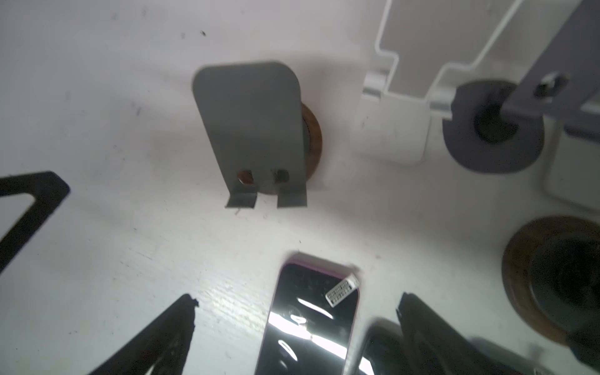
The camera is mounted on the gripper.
1. Say whether I should move up or down, in my camera's view, to point at the phone @ (x=309, y=328).
Down.
2. From the tips of the fingers, how far forward along the approach axis is the phone @ (x=309, y=328)?
5 cm.
3. Looking at the image, how far left or right of the fingertips is the small white label?
Right by 4 cm.
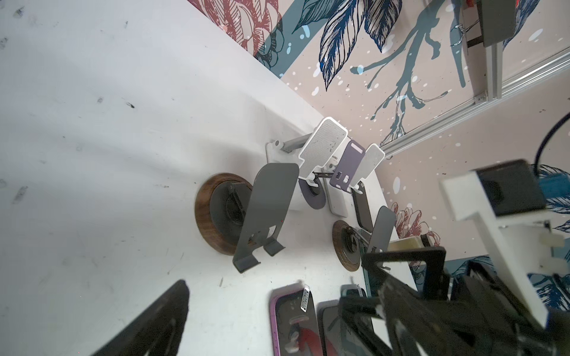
4. Say whether I should move up or down, in my camera's view, to point at the phone @ (x=294, y=323).
Down.
5. From the tips of the fingers, how far forward along the approach axis is the phone @ (x=294, y=323)?
7 cm.
